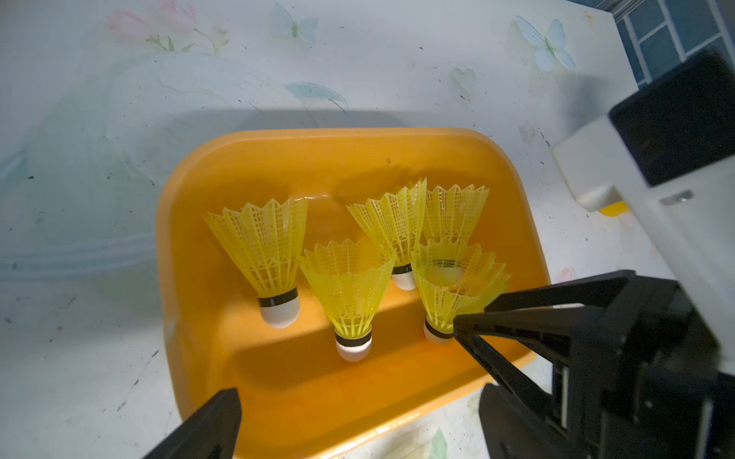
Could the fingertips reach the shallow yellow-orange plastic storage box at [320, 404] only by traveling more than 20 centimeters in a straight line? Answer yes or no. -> No
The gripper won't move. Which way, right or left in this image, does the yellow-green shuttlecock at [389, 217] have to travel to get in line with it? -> Left
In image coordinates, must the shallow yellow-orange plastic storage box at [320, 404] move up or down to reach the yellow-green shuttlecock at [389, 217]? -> Up
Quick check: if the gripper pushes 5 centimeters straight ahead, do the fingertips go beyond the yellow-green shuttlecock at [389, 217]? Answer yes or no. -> No
